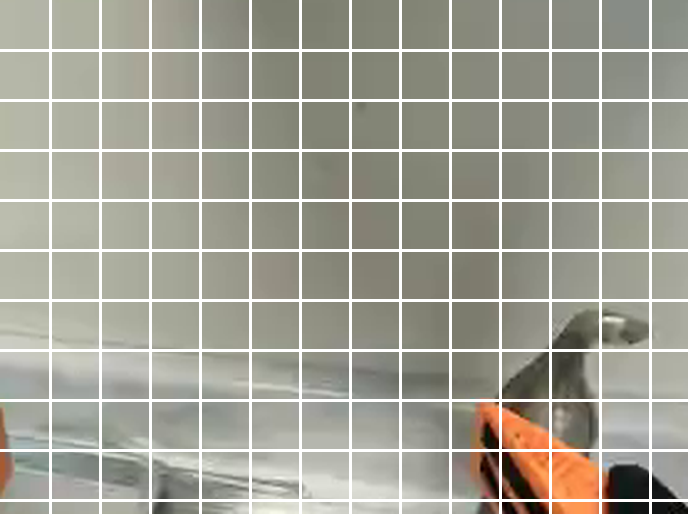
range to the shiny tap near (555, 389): 29.5 cm
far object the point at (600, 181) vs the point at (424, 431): the point at (424, 431)
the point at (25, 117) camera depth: 36.1 cm
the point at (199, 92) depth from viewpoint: 34.4 cm
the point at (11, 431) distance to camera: 49.1 cm
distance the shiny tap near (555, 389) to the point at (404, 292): 13.6 cm
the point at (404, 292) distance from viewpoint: 41.2 cm
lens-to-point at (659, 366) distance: 43.1 cm
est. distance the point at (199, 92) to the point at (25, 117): 12.3 cm
